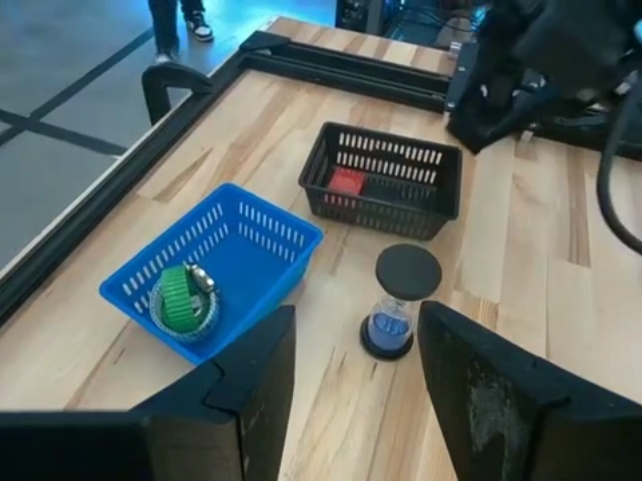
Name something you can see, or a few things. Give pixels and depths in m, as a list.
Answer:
- blue basket [248,241]: 0.432 m
- hourglass [397,297]: 0.292 m

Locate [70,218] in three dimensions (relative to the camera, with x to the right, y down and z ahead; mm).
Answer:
(-248, -22, 426)

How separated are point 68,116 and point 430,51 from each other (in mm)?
1821

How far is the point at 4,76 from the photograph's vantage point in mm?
2137

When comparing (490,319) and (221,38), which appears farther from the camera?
(221,38)

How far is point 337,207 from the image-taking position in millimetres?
439

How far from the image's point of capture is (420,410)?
33.6cm

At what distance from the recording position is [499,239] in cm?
45.8

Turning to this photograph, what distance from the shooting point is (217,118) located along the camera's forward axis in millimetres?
574

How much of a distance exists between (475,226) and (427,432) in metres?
0.23

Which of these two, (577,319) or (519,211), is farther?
(519,211)

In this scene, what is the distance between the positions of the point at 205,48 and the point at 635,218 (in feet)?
7.93

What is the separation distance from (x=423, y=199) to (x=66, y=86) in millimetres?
2237

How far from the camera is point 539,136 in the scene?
0.58 metres

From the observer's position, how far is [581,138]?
1.859ft

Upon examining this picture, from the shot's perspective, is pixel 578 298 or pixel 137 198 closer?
pixel 578 298

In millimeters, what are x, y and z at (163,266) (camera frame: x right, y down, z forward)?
(-136, 23, 374)

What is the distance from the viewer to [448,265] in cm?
43.1
